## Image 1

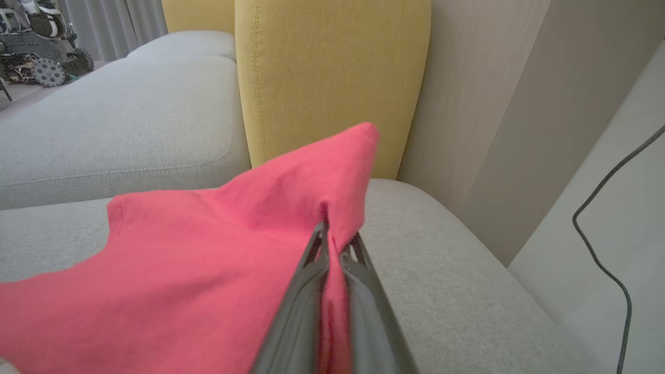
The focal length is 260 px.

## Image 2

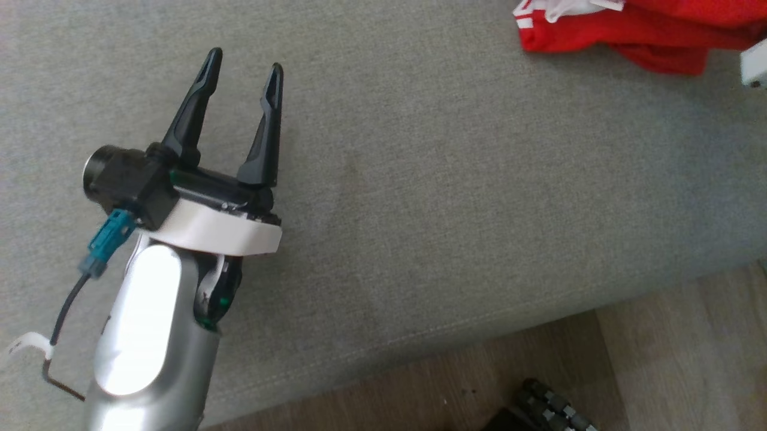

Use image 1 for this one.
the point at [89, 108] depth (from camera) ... 0.568 meters
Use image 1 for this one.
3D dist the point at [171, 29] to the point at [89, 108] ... 2.100 meters
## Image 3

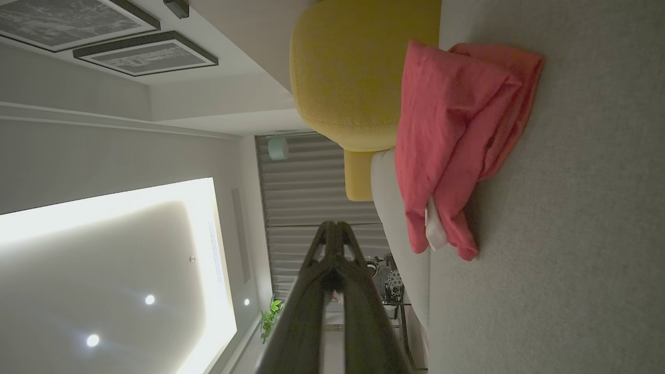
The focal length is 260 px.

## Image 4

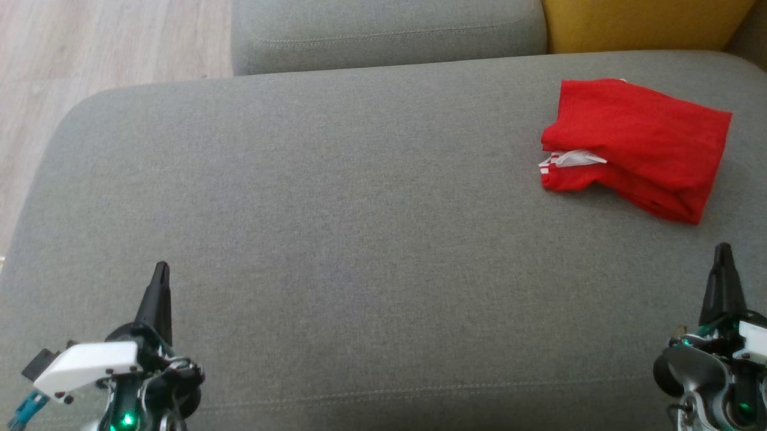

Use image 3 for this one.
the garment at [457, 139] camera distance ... 0.211 meters
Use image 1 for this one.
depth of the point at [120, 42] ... 2.583 meters
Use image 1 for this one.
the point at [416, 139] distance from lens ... 0.493 meters
